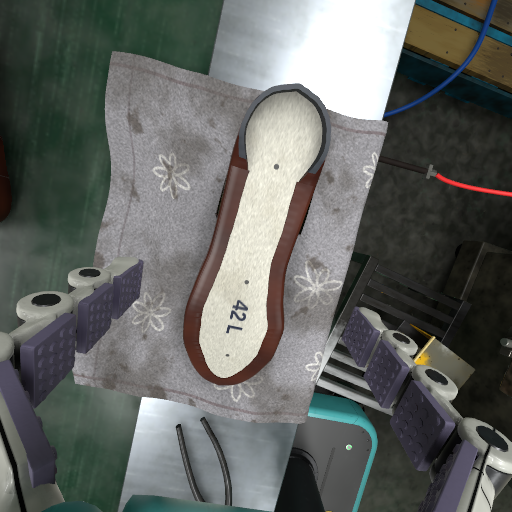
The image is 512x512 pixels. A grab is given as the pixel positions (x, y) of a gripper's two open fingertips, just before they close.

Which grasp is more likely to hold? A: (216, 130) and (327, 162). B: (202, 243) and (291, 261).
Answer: B

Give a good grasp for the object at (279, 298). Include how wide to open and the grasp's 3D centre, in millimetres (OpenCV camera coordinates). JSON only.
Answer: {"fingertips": [[194, 268], [286, 281]], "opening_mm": 90, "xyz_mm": [-14, 19, 257]}

